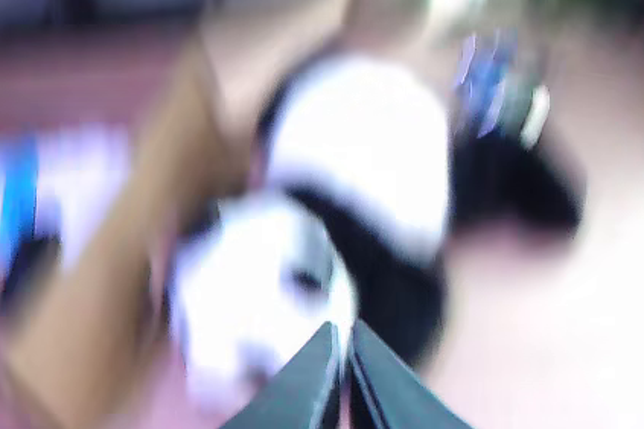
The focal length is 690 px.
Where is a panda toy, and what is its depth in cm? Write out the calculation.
Location: (372, 172)
Opposite edges: (175, 251), (555, 166)
Size in the image = √((555 − 175)² + (251 − 166)²) = 389 px
Actual size ≈ 17.0 cm
Depth = focal length × actual size / size in the image = 690 × 17.0 / 389 = 30.2 cm
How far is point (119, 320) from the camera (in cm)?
28.8
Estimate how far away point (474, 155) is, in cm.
31.9
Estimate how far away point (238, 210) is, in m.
0.27
